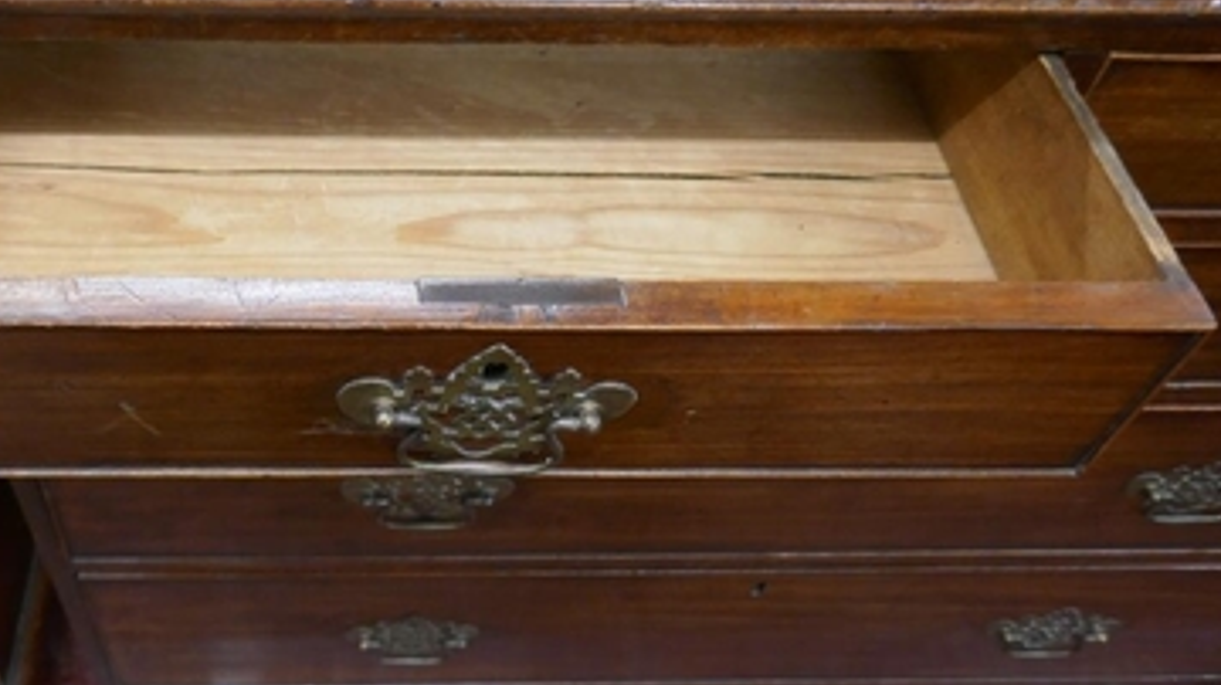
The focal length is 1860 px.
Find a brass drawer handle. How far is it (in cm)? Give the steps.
Position in the image: (483, 412)
Endpoints: (347, 415), (632, 401)
Apparent span = √((632 − 347)² + (415 − 401)²) = 285 px
Physical span ≈ 10.3 cm
Distance from the camera = focal length × physical span / apparent span = 1860 × 10.3 / 285 = 67.2 cm
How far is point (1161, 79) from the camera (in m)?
0.734
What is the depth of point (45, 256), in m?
0.778
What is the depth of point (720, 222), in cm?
80.4
